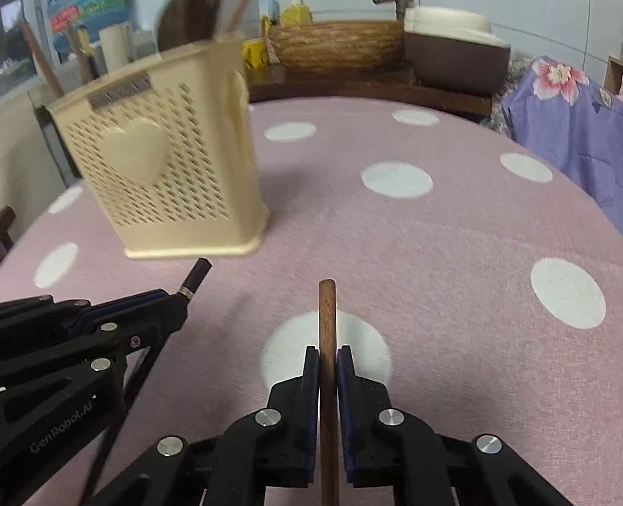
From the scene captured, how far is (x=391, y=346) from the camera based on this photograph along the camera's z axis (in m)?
0.170

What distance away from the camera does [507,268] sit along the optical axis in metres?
0.200

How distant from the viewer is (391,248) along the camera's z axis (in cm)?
22.8

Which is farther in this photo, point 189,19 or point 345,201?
point 345,201

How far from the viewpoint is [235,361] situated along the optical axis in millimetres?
173

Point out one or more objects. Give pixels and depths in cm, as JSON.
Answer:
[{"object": "wicker basket", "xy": [337, 46], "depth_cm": 61.7}, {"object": "brown wooden handle", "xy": [327, 314], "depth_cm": 13.9}, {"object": "brown-and-white pot", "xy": [455, 46], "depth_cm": 46.8}]

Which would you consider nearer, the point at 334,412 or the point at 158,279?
the point at 334,412

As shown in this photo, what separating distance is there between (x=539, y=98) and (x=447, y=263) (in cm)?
55.0

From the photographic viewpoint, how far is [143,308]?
0.124 m

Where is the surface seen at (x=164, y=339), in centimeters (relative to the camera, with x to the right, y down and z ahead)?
(-6.9, 3.9, 13.2)

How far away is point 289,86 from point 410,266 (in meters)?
0.635

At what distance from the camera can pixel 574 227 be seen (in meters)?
0.226

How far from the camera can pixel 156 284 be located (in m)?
0.228

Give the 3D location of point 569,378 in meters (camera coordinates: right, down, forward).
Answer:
(0.153, 0.072, 0.131)

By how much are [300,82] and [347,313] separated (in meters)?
0.654

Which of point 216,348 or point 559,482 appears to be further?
point 216,348

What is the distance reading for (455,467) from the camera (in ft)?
0.183

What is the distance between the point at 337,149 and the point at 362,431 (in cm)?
33.4
